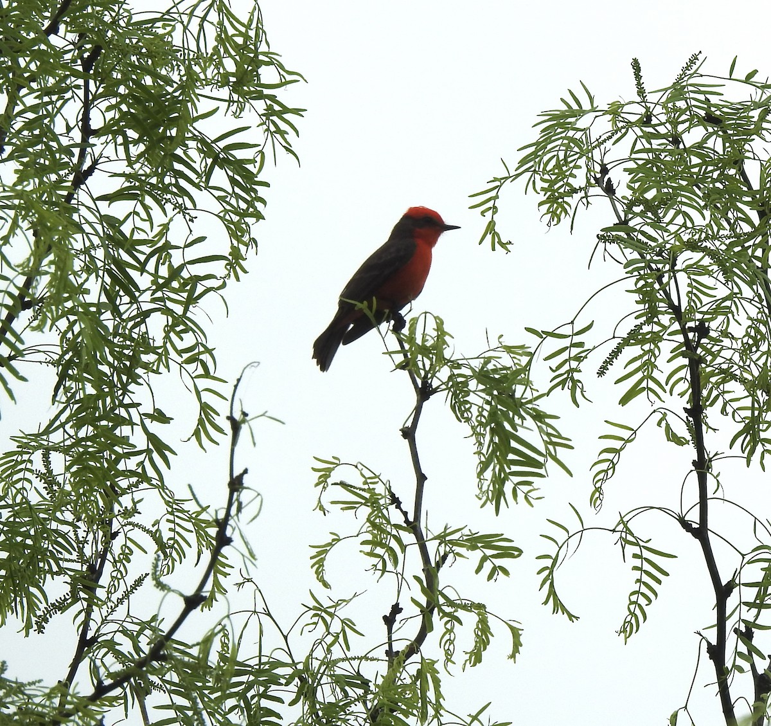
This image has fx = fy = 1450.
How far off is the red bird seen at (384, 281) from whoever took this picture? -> Depth: 965 mm.
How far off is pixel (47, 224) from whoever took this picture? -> Depth: 583 mm.
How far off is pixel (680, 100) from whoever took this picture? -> Depth: 692 mm.
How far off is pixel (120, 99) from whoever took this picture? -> Depth: 703 mm.
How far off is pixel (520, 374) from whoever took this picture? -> Depth: 657 mm.
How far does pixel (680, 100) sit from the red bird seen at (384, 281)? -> About 316 mm, straight-line.
